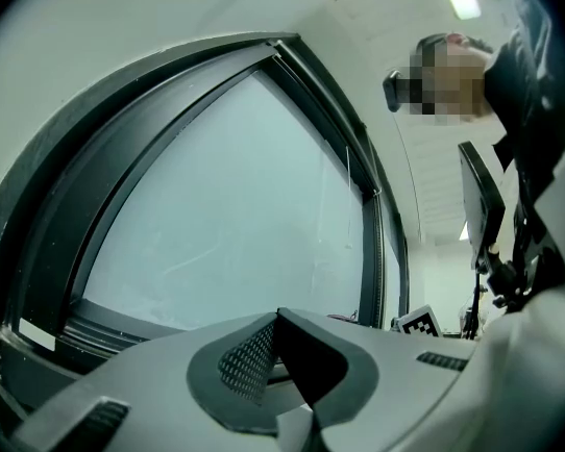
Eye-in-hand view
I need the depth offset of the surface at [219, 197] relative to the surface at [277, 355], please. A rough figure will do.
15 centimetres.
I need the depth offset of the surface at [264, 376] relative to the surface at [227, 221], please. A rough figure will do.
-17 centimetres.
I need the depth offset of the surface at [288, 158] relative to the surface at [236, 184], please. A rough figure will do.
13 centimetres.
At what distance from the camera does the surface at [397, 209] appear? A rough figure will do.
217 centimetres.
